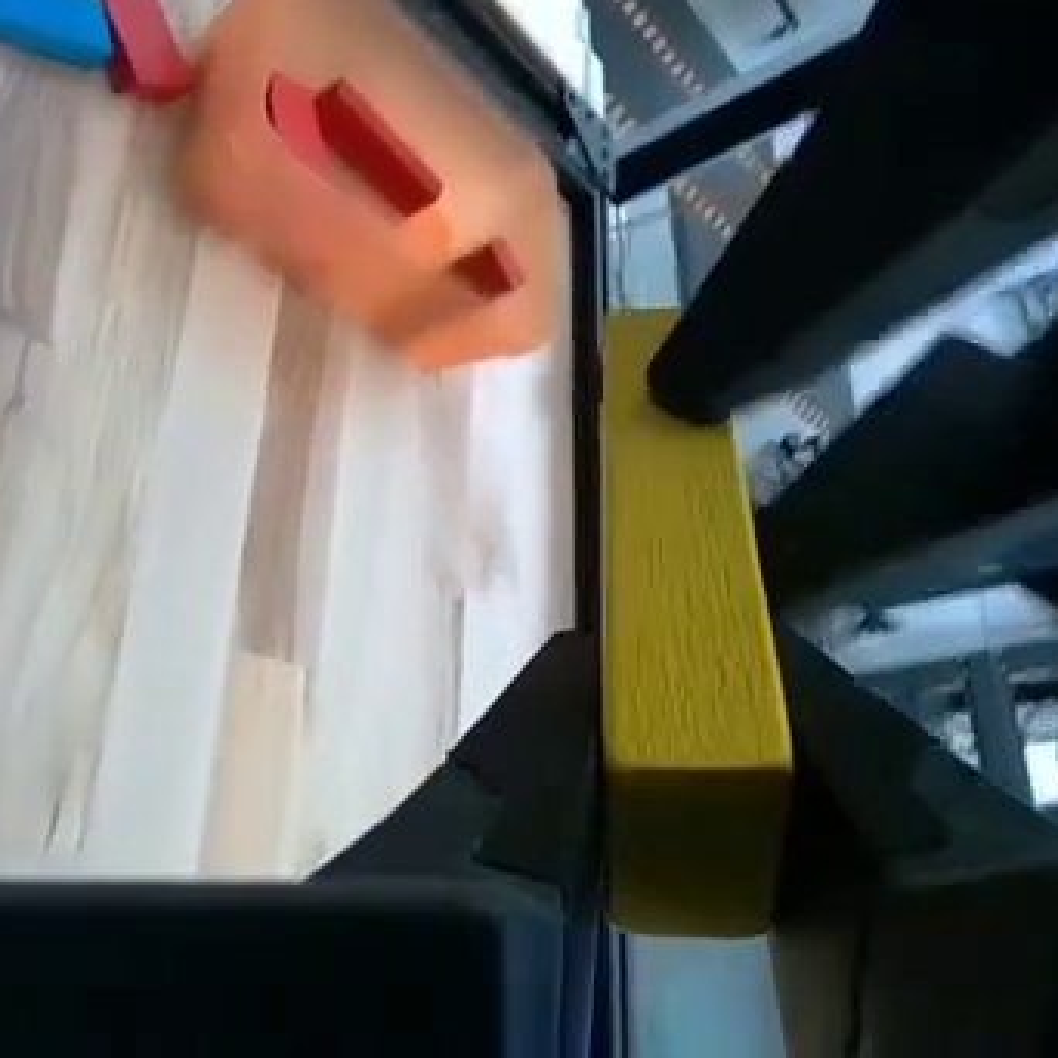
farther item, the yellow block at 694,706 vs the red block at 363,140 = the red block
